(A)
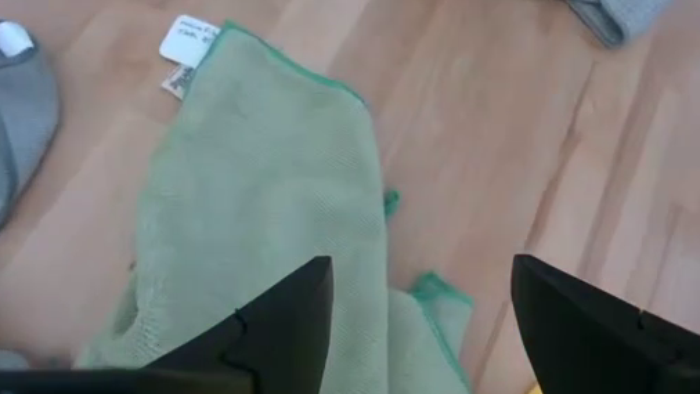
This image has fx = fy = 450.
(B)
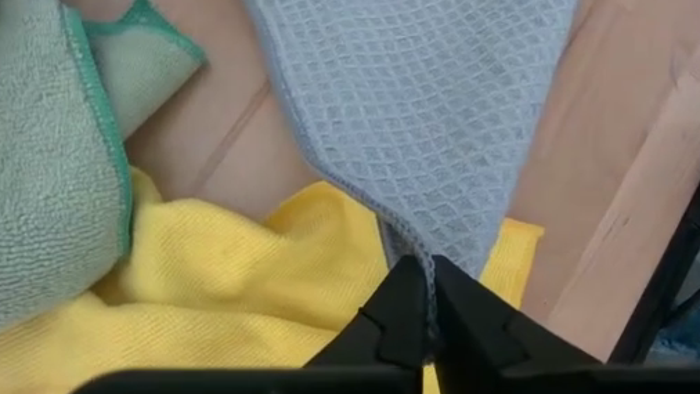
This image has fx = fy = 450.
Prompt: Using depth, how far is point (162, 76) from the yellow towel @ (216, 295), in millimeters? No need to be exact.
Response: 92

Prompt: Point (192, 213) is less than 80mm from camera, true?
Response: No.

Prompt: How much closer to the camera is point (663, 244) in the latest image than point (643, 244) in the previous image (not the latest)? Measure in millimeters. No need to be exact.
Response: 104

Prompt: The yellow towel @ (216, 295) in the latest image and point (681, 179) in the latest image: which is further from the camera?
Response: point (681, 179) in the latest image

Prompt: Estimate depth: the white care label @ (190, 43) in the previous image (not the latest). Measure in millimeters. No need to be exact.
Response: 298

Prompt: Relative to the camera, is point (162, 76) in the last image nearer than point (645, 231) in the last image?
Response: Yes.

